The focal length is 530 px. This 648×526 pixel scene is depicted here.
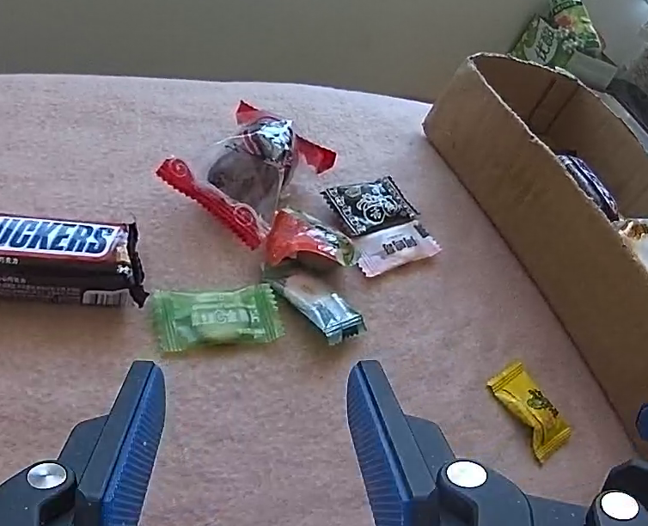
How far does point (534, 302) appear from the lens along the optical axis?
0.28 metres

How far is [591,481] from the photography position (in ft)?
0.70

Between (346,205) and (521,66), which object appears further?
(521,66)

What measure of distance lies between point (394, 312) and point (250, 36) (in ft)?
1.93

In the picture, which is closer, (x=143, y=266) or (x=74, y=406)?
(x=74, y=406)

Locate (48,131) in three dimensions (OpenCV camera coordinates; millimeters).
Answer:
(-128, -61, 218)

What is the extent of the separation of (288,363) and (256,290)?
0.104ft

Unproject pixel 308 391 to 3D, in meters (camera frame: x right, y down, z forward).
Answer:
(-0.005, 0.048, 0.195)

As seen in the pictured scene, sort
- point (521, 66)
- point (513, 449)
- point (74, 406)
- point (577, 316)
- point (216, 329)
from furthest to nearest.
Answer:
point (521, 66) > point (577, 316) > point (513, 449) > point (216, 329) > point (74, 406)

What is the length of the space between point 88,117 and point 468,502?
0.780ft

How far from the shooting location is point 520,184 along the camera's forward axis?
0.28m

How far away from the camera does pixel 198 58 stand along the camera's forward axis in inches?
27.04

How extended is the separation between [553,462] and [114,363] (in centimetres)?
19.2

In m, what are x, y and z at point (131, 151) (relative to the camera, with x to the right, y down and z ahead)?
(-0.089, -0.052, 0.232)

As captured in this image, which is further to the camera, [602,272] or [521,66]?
[521,66]

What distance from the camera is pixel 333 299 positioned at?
0.711 ft

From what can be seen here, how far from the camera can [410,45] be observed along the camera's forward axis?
820 mm

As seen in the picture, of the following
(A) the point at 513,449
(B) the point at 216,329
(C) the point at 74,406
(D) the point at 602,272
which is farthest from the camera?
(D) the point at 602,272

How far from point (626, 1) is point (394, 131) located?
3.157ft

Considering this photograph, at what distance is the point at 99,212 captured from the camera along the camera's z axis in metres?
0.20

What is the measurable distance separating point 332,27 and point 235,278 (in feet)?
2.09

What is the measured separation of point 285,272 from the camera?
218 mm

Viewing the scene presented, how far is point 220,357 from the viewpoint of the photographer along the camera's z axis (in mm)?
188
